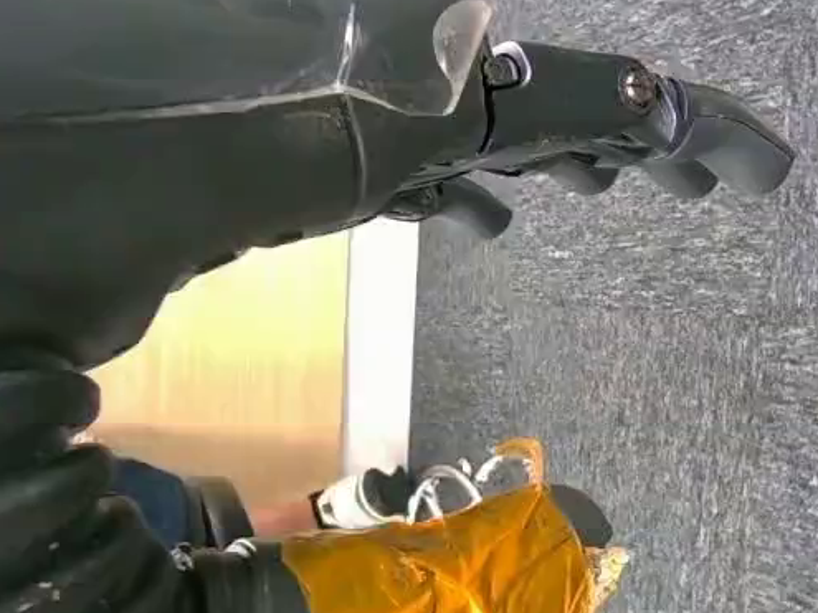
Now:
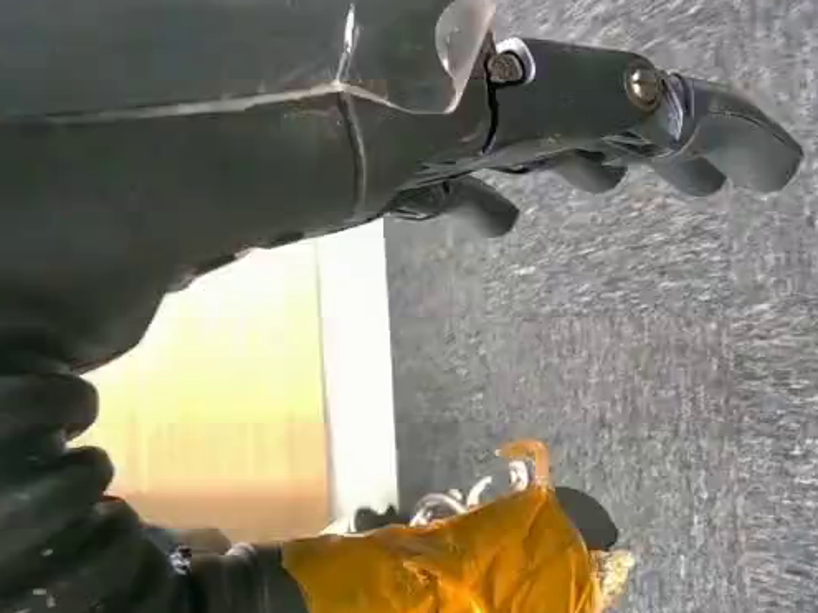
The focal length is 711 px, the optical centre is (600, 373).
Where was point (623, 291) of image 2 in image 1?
[657, 292]
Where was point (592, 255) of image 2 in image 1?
[630, 249]
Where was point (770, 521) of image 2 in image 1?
[778, 546]
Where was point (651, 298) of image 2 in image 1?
[685, 303]
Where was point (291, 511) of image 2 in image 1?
[304, 460]
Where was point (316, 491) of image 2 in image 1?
[330, 442]
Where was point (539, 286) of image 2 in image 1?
[572, 272]
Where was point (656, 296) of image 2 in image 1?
[691, 302]
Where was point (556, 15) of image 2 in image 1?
out of view
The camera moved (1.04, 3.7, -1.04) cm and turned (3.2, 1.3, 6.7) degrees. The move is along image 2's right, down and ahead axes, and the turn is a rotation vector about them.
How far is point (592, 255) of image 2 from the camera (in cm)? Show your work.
Match in image 1: (630, 249)
Lens distortion: small
Corrected for the turn = (630, 249) rotated by (-3.2, -1.3, -6.7) degrees = (601, 288)
Shift in y = 288 - 255 = 33 px
Pixels from centre = 288 - 373 = -85 px
Depth = (focal length × move down - pixels from centre × move ahead) / shift = (711 × 3.7 - (-85) × (-1.04)) / 33 = (2630.7 - 88.4) / 33 = 2542.3 / 33 = 77.0 cm
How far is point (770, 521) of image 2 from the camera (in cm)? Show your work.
Match in image 1: (778, 546)
Lens distortion: small
Corrected for the turn = (778, 546) rotated by (-3.2, -1.3, -6.7) degrees = (785, 566)
Shift in y = 566 - 521 = 45 px
Pixels from centre = 566 - 373 = 193 px
Depth = (focal length × move down - pixels from centre × move ahead) / shift = (711 × 3.7 - 193 × (-1.04)) / 45 = (2630.7 - (-200.72)) / 45 = 2831.42 / 45 = 62.9 cm
